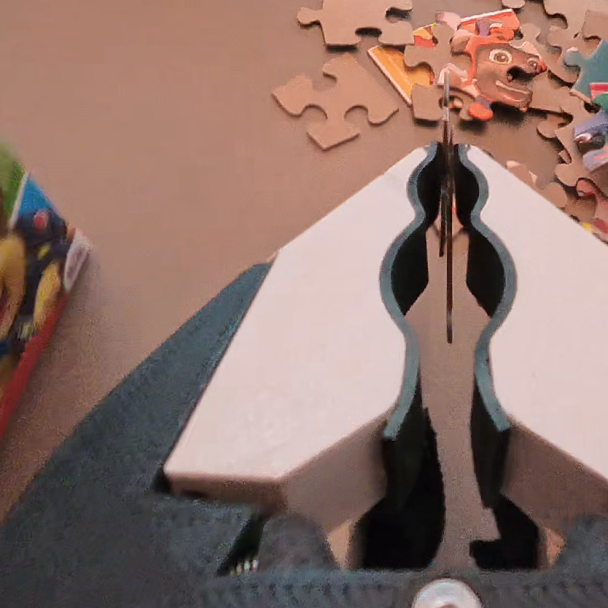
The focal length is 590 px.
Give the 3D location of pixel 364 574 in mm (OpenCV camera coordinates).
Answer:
(6, 23, 57)

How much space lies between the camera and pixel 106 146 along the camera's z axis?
23.2 centimetres

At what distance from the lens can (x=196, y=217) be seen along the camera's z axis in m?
0.223

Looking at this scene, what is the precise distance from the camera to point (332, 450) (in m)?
0.071

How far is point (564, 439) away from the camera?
6.5cm

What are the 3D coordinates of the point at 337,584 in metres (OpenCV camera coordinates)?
(0.004, 0.024, 0.057)

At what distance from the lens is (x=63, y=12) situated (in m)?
0.251

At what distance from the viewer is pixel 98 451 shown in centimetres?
7.8

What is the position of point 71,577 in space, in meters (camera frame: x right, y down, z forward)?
(-0.020, 0.025, 0.068)

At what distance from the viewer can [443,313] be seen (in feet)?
0.686

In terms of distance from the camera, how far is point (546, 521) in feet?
0.234

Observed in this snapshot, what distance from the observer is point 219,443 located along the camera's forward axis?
7.5cm
